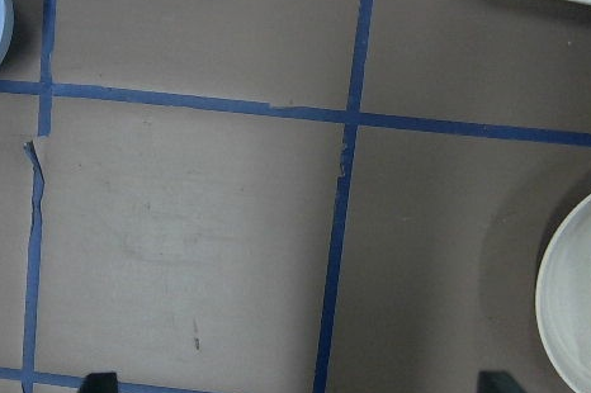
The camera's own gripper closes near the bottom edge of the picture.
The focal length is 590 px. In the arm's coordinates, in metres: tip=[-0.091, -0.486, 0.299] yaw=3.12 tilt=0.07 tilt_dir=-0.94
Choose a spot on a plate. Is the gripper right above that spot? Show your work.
Plate: pixel (568, 316)
Spot straight below the gripper: (281, 224)
Offset right in the picture ~ 0.222 m
Offset up in the picture ~ -0.072 m
Picture right, in the arm's axes = (cos(yaw), sin(yaw)) = (cos(3.12), sin(3.12)) = (-1.000, 0.022)
Picture up, in the arm's axes = (-sin(yaw), cos(yaw)) = (-0.022, -1.000)
Move = offset right * picture right + offset up * picture up = 0.222 * (-1.000, 0.022) + (-0.072) * (-0.022, -1.000) = (-0.220, 0.077) m
Goal = tip + move = (-0.091, -0.486) + (-0.220, 0.077) = (-0.311, -0.409) m
Distance to move = sqrt((-0.220)**2 + 0.077**2) = 0.233 m
Lined up (within 0.02 m)? 0.233 >= 0.02, so no
